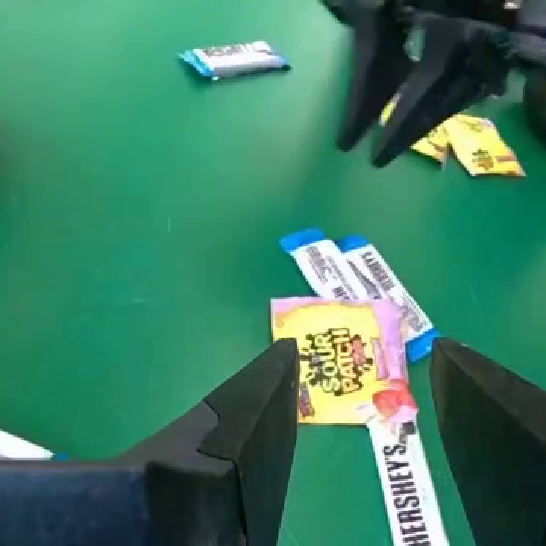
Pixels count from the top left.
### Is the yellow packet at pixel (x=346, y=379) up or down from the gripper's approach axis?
Down.

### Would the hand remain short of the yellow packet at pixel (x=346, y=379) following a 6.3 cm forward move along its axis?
Yes.

